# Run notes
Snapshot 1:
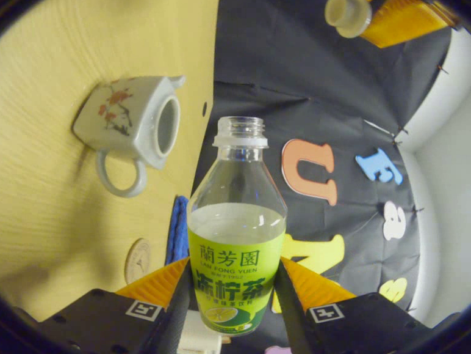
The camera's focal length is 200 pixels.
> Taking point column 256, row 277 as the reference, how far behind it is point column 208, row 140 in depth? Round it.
70 centimeters
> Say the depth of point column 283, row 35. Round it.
70 centimeters
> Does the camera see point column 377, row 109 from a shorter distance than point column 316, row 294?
no
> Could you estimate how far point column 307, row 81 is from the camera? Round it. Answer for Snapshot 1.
88 centimeters
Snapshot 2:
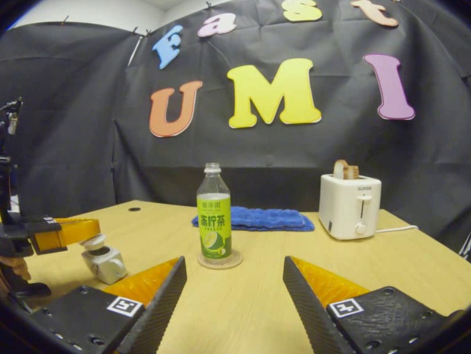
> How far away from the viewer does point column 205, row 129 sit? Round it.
80 centimeters
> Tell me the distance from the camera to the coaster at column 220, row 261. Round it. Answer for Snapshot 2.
36 centimeters
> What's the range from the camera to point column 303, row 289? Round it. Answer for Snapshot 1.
9 centimeters
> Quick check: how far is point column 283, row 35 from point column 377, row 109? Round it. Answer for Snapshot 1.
80 centimeters
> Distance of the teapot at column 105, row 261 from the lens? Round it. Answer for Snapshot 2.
23 centimeters
